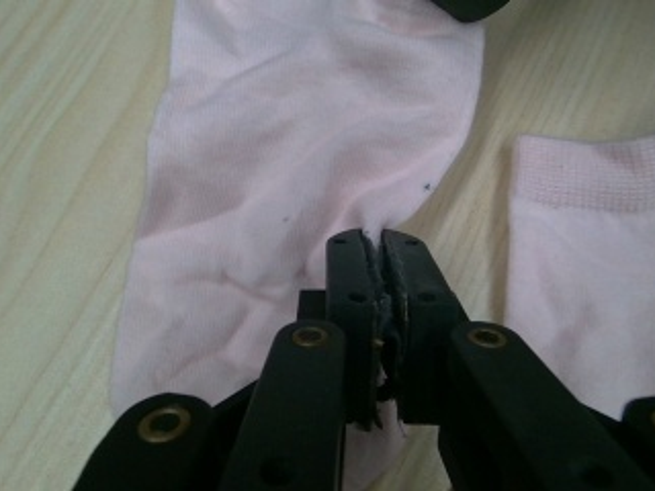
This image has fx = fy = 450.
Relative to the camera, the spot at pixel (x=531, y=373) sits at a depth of 6.1 centimetres.
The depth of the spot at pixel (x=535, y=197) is 11.2 centimetres.
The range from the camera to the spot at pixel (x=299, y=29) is 11.3 centimetres.
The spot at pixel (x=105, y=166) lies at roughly 12.8 centimetres from the camera.
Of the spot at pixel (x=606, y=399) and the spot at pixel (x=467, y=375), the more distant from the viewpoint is the spot at pixel (x=606, y=399).
